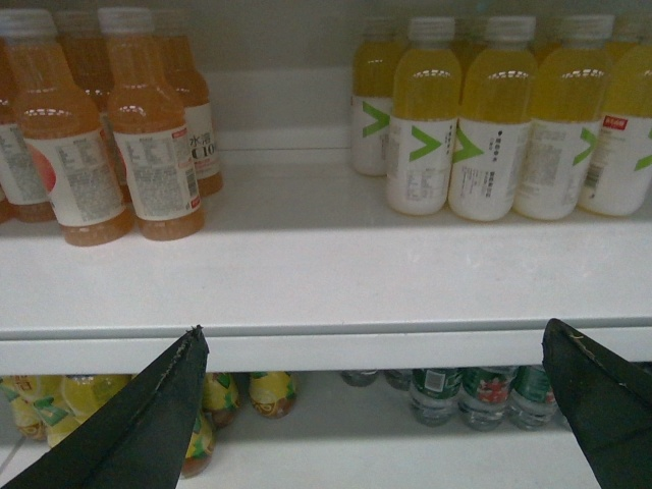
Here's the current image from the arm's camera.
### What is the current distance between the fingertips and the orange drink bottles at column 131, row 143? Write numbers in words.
thirty-three centimetres

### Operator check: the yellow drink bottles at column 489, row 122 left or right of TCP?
right

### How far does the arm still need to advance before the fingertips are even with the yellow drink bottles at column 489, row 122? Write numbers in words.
thirty centimetres

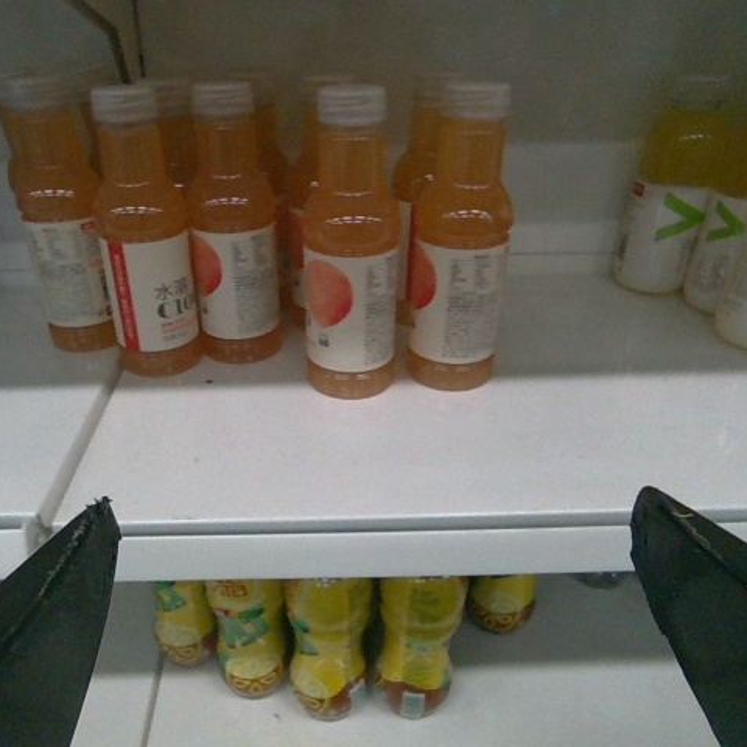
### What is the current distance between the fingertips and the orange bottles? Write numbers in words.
thirty centimetres

